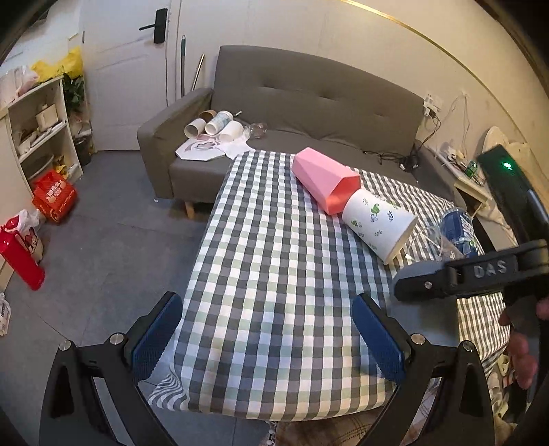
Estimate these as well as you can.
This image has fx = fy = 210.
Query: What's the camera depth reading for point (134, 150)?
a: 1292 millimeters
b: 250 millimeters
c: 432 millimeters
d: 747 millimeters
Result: a
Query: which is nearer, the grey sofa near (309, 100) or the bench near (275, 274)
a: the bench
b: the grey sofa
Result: a
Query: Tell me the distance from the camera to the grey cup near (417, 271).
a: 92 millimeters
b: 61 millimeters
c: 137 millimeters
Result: c
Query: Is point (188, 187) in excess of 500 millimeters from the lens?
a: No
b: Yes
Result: b
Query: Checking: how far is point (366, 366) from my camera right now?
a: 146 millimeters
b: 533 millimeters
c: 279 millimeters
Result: a
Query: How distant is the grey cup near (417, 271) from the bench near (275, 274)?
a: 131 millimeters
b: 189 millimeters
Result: a
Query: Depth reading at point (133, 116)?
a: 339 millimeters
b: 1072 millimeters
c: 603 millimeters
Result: b
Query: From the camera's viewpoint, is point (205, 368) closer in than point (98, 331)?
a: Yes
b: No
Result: a
